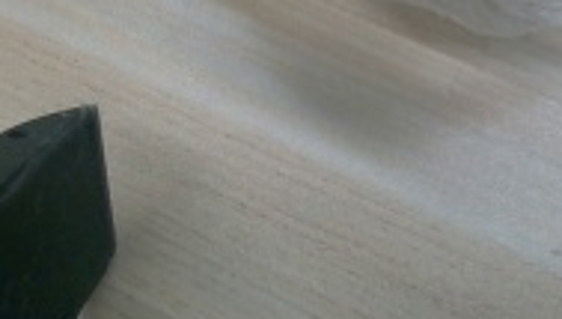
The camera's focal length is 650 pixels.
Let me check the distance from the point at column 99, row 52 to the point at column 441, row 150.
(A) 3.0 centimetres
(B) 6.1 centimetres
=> B
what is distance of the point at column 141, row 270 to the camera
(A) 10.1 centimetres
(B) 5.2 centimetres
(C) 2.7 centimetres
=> A
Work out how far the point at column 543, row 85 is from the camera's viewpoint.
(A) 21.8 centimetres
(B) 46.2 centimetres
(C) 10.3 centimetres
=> C
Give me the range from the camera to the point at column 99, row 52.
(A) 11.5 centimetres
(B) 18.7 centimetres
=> A
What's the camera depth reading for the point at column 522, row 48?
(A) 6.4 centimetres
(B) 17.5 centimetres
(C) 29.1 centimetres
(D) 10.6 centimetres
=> D
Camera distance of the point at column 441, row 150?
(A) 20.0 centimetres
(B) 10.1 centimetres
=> B
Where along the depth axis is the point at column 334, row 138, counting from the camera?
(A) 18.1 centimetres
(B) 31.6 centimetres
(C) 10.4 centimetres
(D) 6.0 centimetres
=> C
